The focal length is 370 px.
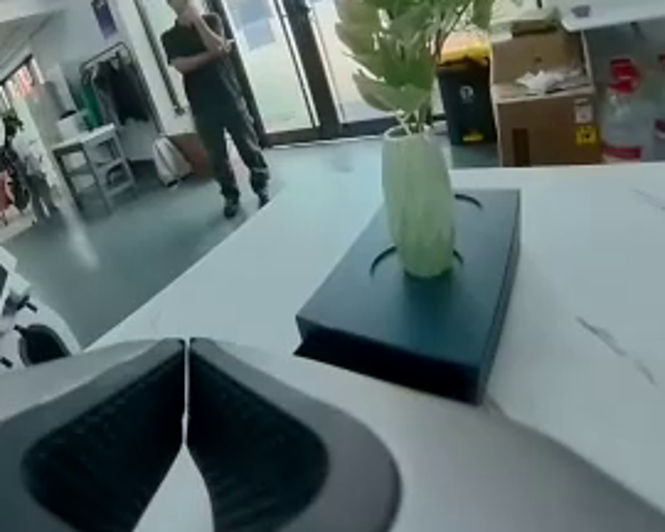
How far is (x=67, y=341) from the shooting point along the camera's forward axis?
294 mm

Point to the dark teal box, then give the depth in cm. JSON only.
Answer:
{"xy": [422, 301], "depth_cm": 32.4}

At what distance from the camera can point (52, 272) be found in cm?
233.6

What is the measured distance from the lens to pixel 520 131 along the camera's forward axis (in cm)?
179.9

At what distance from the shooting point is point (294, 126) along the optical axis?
3.350 m

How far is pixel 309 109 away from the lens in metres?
3.184

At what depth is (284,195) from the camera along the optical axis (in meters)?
0.719

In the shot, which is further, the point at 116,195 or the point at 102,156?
the point at 116,195

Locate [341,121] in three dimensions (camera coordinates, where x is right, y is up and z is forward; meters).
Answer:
(0.123, 1.234, 3.183)

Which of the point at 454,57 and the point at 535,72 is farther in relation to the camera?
the point at 454,57

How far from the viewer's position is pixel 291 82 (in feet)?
10.049

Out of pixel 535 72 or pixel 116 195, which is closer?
pixel 535 72

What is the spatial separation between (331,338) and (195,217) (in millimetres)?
2554

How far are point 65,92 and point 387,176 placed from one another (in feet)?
15.816

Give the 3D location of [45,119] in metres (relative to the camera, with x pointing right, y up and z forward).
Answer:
(-3.685, 1.798, 3.609)

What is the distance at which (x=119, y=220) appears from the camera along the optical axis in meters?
2.888

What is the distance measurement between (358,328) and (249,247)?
32.0cm

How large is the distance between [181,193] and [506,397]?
320.5 centimetres
